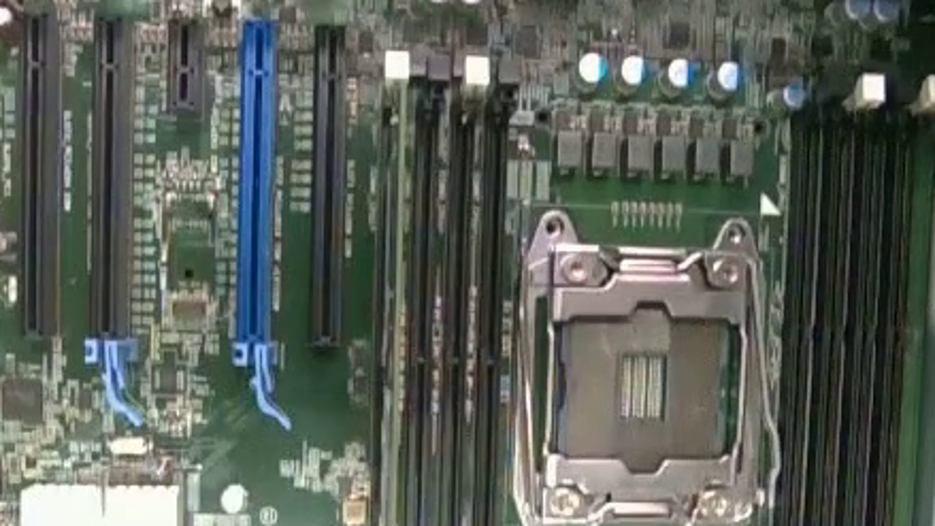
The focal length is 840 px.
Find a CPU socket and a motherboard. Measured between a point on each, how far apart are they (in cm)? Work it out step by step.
CPU socket: at (648, 429), depth ≈ 25.1 cm
Motherboard: at (416, 228), depth ≈ 24.5 cm
Gap in the image plane ≈ 9.1 cm
Depth gap = 25.1 − 24.5 = 0.6 cm
Straight-line distance = √(gap in the image plane² + depth gap²) = √(9.1² + 0.6²) = 9.1 cm
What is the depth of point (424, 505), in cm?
24.9
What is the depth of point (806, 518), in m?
0.26
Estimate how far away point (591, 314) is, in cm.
24.2
